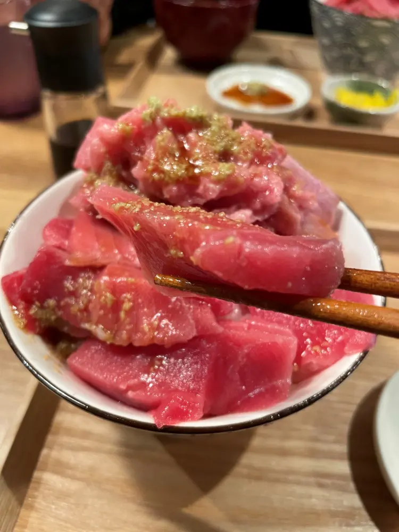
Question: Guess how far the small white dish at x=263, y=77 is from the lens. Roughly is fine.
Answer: 60 cm.

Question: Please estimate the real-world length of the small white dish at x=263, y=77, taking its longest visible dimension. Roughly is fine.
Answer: 9 cm.

